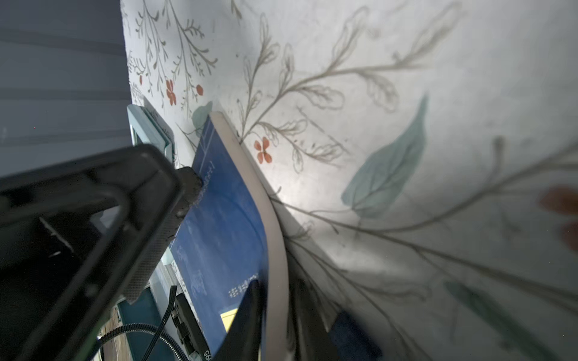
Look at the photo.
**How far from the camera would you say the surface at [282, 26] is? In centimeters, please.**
7.0 centimeters

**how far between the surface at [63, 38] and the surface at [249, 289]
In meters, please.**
0.323 meters

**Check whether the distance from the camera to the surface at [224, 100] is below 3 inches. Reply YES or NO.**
NO

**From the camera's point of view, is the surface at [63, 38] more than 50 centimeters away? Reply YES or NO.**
NO

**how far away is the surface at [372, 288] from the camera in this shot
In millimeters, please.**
67 millimeters

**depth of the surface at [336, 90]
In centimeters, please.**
6.1 centimeters

